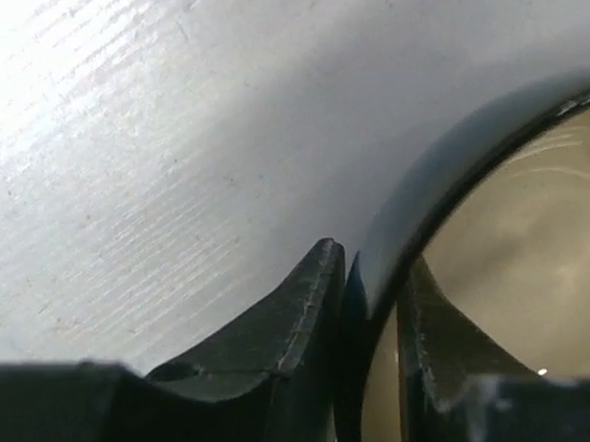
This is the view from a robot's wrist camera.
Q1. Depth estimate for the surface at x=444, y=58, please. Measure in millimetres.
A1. 149

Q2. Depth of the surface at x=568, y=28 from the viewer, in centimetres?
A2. 14.9

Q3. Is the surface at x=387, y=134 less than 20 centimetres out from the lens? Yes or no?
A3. yes

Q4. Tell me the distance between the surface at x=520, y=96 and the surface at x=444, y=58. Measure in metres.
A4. 0.024

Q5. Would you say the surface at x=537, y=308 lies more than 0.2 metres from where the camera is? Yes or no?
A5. no

